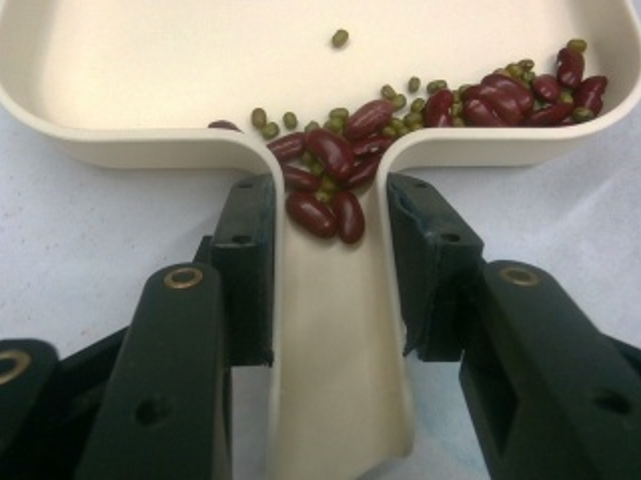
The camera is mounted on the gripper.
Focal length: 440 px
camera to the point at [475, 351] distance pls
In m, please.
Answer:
0.070m from the camera.
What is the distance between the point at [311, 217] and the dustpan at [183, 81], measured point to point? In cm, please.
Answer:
Roughly 5.9cm in a straight line.
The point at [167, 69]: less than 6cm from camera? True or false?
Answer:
False.
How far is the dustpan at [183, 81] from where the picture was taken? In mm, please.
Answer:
Depth: 125mm.
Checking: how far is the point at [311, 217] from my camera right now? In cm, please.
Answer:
It's 10.4cm away.
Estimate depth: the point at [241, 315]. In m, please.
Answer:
Its depth is about 0.072m.
